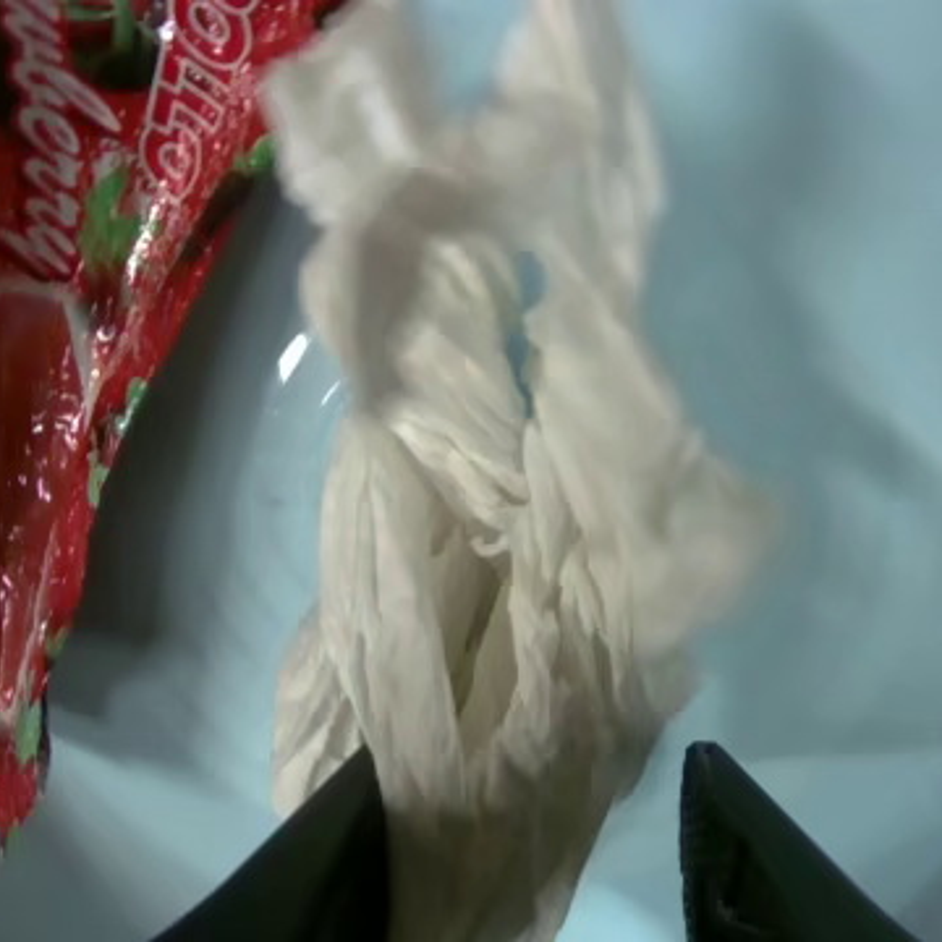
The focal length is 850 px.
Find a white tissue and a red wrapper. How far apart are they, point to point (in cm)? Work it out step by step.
White tissue: pixel (540, 527), depth ≈ 9.0 cm
Red wrapper: pixel (45, 145), depth ≈ 8.5 cm
Offset in the image plane ≈ 6.3 cm
Depth offset = 9.0 - 8.5 = 0.5 cm
Total distance = √(offset in the image plane² + depth offset²) = √(6.3² + 0.5²) = 6.3 cm
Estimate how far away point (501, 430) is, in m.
0.092
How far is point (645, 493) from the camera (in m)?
0.091
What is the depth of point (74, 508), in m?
0.097
